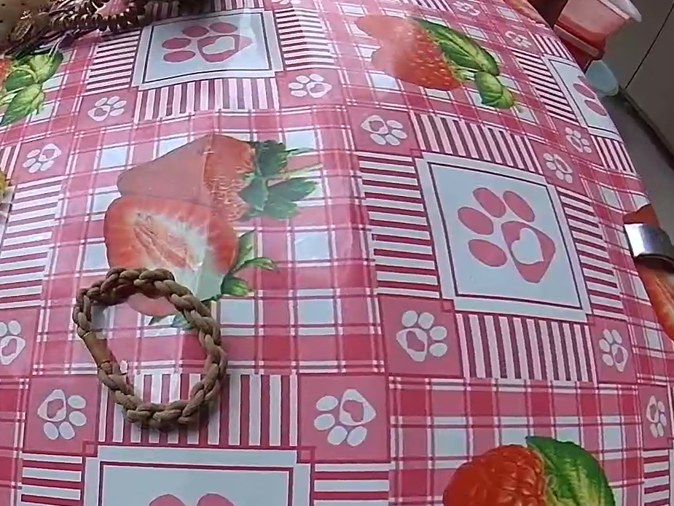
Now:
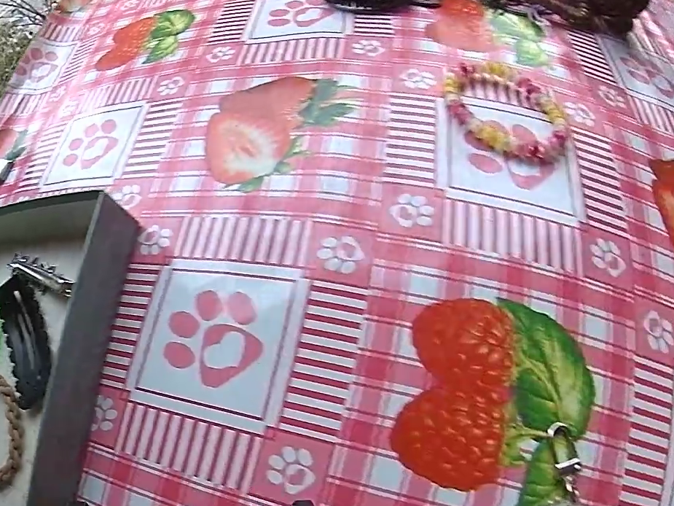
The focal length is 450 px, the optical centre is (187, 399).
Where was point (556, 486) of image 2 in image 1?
out of view
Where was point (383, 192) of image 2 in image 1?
out of view
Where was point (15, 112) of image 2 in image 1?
out of view
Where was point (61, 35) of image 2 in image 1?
out of view
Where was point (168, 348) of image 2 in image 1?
out of view
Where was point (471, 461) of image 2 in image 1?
out of view
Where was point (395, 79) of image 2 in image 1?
out of view
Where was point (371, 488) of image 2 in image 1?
out of view
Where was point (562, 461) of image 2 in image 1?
out of view
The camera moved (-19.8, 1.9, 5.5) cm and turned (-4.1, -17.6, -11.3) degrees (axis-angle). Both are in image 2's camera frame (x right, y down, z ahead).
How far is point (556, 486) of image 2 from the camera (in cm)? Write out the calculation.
Match in image 1: out of view, so can't triangulate
Estimated depth: about 12.5 cm
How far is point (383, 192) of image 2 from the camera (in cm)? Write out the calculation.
Match in image 1: out of view, so can't triangulate
Estimated depth: about 17.5 cm
